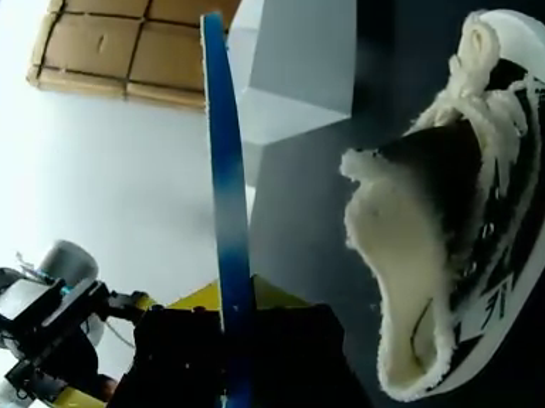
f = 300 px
Looking at this photo, what's the depth of pixel [466, 67]?
(1) 0.071 metres (2) 0.118 metres
(2)
Out of the shoe at [453, 220] and pixel [56, 75], which one is the farther away?
(1) the shoe at [453, 220] (2) pixel [56, 75]
(2)
Report the depth value at pixel [182, 81].
(1) 1.288 metres (2) 0.594 metres (3) 0.126 metres (4) 0.274 metres
(1)
Please tell me the depth of pixel [429, 197] as seen from the camera.
(1) 0.095 metres (2) 0.020 metres (3) 0.009 metres (4) 0.043 metres
(1)
Would pixel [280, 184] be more than 1 metre from the camera in this shot?
(1) No (2) Yes
(1)
For pixel [433, 70] and pixel [56, 339], which is farther from the camera?
(1) pixel [56, 339] (2) pixel [433, 70]
(2)
How far from pixel [280, 184] is the shoe at [453, 220]?
(1) 0.495 metres (2) 0.294 metres
(1)
